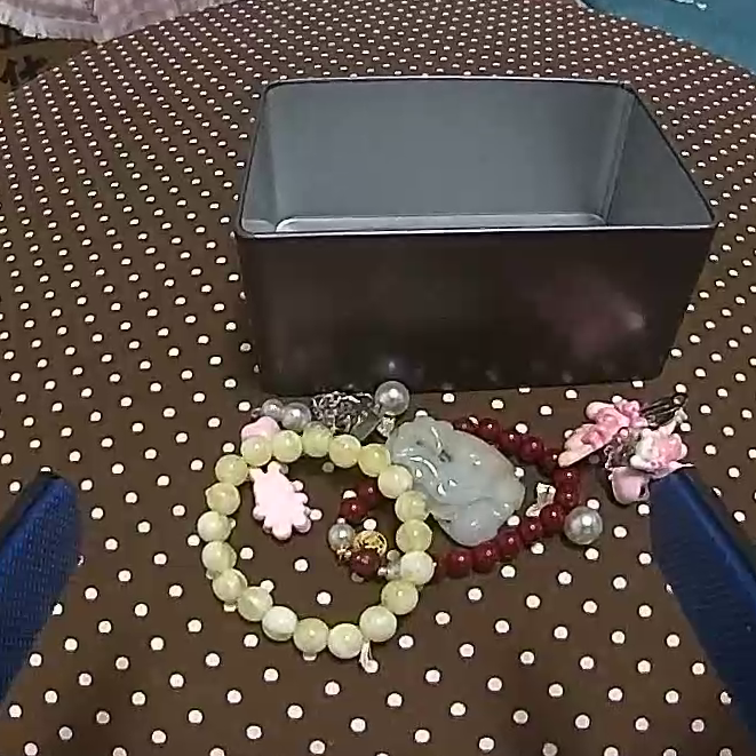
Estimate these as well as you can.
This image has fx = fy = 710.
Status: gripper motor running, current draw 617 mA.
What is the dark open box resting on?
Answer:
The box is resting on a polka-dot cloth.
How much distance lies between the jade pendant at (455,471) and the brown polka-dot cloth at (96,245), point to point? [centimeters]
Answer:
19.1cm
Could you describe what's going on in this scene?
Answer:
An empty dark rectangular box sits on a brown cloth with pale polka dots. In front of it lies a small pile of jewelry, including beaded bracelets, a pale green carved piece and some pink ornaments. Two blue gripper fingers reach in from the sides.
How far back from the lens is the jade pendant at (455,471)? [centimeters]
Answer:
20.3cm
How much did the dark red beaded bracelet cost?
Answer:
I can't tell from the photo.
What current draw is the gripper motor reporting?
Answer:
The gripper motor is reporting a current draw of 617 mA.
